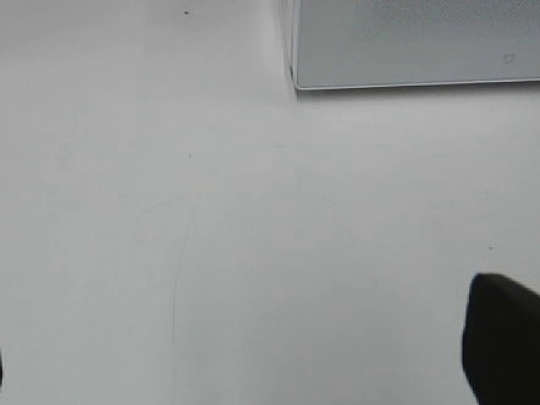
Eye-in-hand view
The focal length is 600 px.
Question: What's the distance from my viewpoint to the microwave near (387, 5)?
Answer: About 18.5 inches

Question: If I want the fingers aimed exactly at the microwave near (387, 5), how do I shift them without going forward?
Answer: Right 5.0 inches, up 1.6 inches

